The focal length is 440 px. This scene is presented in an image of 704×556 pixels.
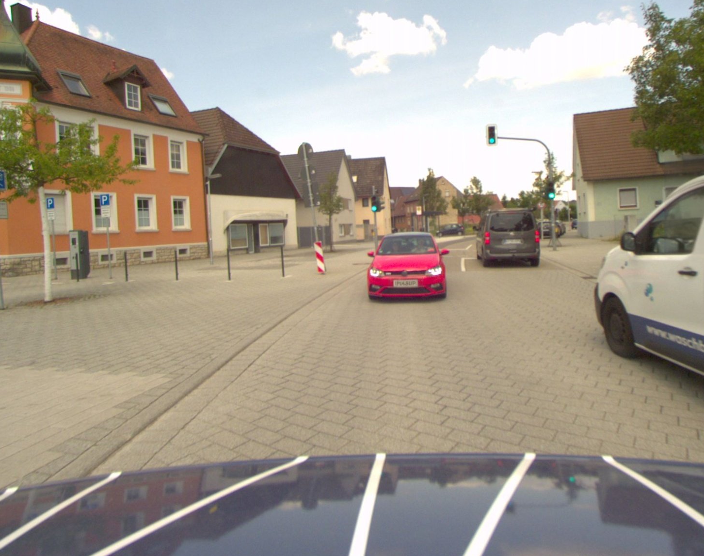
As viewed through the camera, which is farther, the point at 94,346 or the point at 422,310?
the point at 422,310

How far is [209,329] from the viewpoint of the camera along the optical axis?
7920 millimetres

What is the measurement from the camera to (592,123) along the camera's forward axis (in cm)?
3206

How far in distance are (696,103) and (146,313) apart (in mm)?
11626

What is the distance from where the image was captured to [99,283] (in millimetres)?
16334

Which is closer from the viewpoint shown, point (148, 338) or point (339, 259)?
point (148, 338)

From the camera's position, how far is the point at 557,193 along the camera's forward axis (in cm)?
2386

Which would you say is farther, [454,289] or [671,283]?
[454,289]

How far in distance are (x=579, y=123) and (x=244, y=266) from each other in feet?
92.6

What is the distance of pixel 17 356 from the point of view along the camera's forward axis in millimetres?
6832

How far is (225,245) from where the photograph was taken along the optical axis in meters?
28.9

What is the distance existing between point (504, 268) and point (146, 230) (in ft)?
62.1

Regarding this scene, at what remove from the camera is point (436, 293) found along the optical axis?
9558 millimetres

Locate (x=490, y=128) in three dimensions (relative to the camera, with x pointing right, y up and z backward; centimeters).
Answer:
(692, 736, -2074)

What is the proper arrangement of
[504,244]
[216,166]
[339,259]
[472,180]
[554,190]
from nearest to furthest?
[504,244], [339,259], [554,190], [216,166], [472,180]

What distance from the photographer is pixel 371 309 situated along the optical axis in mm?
9077

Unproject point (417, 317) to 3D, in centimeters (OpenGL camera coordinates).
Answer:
(125, -70, -816)

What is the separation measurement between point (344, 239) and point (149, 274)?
81.6 ft

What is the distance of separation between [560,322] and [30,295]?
48.5 feet

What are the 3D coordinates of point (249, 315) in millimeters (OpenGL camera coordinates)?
(-1997, -707, -9086)

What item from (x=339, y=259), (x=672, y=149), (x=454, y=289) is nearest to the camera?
(x=672, y=149)

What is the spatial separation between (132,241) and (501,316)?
21.1 m

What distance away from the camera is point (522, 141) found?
20704mm
